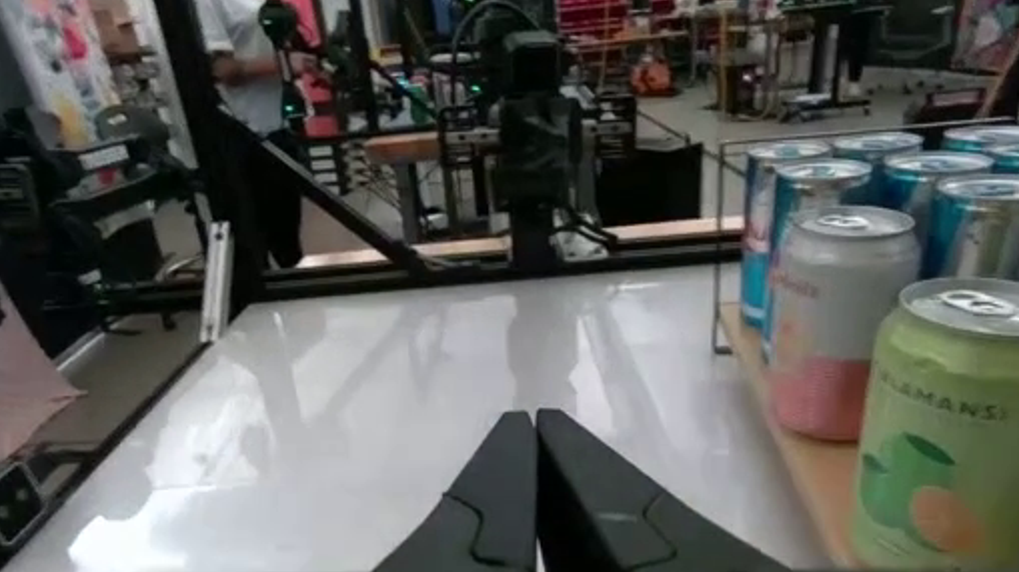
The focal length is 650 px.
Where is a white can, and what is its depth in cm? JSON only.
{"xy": [847, 253], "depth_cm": 32.4}
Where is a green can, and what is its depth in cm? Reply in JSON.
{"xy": [985, 357], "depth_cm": 22.5}
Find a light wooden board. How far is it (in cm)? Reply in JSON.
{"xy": [817, 461], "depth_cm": 35.7}
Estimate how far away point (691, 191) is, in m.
2.411
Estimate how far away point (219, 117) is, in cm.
74.9
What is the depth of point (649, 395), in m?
0.511
